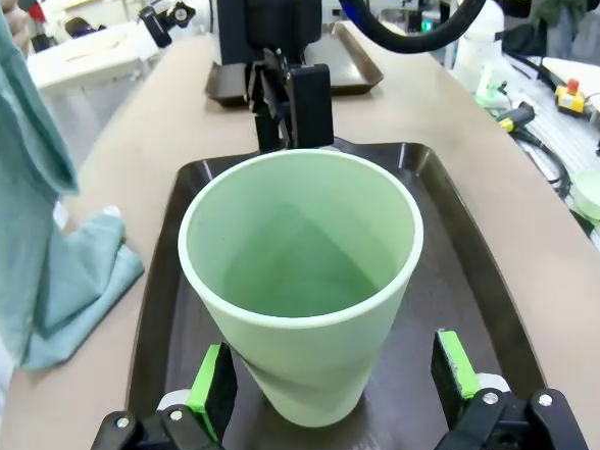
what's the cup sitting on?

It's on a dark tray on a beige tabletop.

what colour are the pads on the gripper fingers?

They're bright green.

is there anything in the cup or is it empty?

The cup looks empty.

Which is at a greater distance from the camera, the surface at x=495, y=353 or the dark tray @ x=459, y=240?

the dark tray @ x=459, y=240

